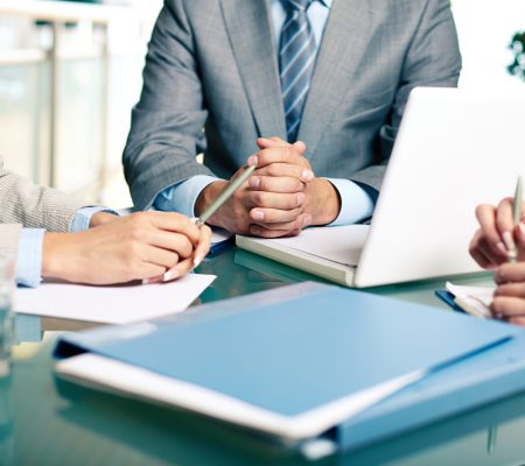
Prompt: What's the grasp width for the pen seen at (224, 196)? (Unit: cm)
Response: 1.2 centimeters.

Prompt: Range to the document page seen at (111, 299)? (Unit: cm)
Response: 157.1 centimeters.

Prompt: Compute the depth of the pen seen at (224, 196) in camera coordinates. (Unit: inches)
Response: 68.6 inches.

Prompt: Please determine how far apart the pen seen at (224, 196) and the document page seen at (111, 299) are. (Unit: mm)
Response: 255 millimeters.

